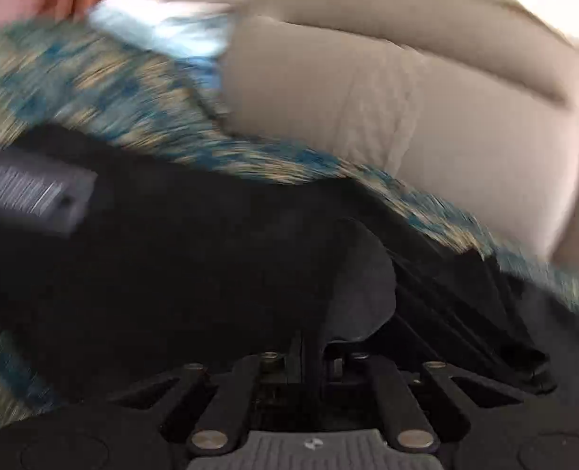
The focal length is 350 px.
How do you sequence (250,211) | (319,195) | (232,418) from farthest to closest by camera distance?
(319,195)
(250,211)
(232,418)

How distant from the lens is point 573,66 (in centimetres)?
40.1

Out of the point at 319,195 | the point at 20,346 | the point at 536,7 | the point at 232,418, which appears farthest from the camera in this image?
the point at 536,7

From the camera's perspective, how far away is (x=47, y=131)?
0.312 m

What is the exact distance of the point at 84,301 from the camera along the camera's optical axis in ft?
0.549

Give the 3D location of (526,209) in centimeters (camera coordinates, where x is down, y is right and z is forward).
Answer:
(-4.1, 34.9, 44.0)

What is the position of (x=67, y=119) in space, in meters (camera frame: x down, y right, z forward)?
(-0.152, -0.290, 0.378)

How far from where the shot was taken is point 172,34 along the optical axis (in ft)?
1.860

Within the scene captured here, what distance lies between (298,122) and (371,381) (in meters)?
0.523

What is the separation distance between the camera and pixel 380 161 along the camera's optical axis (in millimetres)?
509

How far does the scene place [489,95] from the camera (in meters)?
0.445

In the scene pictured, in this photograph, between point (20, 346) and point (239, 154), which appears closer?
point (20, 346)

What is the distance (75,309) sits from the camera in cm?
16.2

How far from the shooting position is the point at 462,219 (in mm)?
394

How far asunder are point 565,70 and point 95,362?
2.277 ft

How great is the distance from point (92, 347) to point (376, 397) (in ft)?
0.428

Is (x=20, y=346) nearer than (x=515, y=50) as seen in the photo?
Yes

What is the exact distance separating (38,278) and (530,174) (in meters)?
0.577

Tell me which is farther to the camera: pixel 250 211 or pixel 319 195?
pixel 319 195

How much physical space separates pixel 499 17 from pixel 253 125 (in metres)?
0.473

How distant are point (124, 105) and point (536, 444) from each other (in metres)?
0.547

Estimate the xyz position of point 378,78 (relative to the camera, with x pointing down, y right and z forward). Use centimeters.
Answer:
(-24.3, 13.3, 49.6)

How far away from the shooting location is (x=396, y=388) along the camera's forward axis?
2.86 inches
